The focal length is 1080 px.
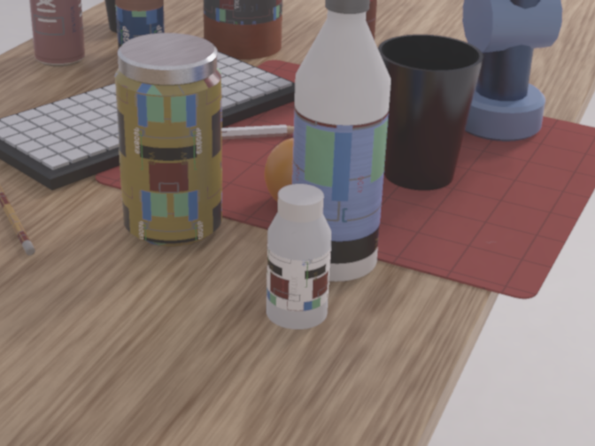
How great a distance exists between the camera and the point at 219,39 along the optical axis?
118.1 cm

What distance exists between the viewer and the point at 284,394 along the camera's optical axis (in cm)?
68.2

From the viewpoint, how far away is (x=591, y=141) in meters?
1.02

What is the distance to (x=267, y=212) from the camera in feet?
2.89

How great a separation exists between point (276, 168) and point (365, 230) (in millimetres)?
113

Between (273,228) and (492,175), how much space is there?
11.90 inches

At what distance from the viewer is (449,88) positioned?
2.845 ft

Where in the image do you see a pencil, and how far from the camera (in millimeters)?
[12,219], 852 millimeters

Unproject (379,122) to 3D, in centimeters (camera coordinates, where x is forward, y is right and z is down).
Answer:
(74.5, 5.7, -6.9)

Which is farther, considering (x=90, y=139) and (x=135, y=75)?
(x=90, y=139)

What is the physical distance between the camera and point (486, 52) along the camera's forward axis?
3.280ft

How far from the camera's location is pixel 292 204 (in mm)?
704

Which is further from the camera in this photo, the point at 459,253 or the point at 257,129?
the point at 257,129

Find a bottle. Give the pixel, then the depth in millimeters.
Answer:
(343,134), 736 millimeters

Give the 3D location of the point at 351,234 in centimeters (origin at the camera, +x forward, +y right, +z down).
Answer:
(77.7, 3.9, 0.9)

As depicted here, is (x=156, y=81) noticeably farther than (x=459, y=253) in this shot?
No

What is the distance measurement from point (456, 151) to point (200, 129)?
0.24 meters

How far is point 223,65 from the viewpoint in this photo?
1.11 m

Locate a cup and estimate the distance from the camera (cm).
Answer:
(427,107), 87.6 cm

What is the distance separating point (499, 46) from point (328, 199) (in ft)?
1.01
